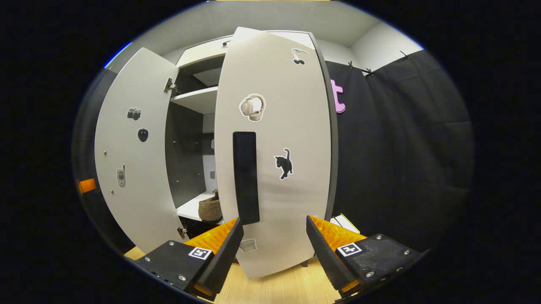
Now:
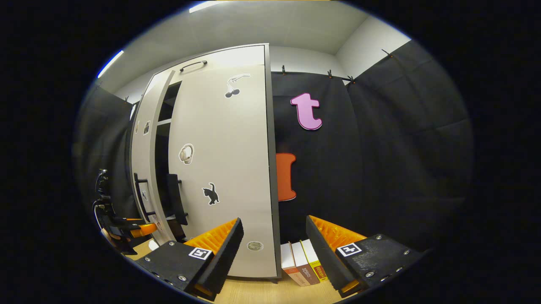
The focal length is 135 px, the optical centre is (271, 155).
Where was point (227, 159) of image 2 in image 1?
[295, 127]
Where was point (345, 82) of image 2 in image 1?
[364, 74]
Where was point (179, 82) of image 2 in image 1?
[218, 55]
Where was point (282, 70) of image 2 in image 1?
hidden
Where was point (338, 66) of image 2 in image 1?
[354, 58]
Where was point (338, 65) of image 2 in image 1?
[354, 57]
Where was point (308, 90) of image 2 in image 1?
[332, 77]
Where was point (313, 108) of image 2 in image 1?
[338, 93]
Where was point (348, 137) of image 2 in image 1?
[367, 124]
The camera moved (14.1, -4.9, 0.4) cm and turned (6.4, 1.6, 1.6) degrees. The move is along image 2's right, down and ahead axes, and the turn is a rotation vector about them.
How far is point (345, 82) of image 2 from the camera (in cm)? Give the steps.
Match in image 1: (364, 74)
Lens distortion: too large to triangulate
Estimated depth ≈ 88.7 cm
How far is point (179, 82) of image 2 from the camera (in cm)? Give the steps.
Match in image 1: (218, 55)
Lens distortion: too large to triangulate
Estimated depth ≈ 32.3 cm
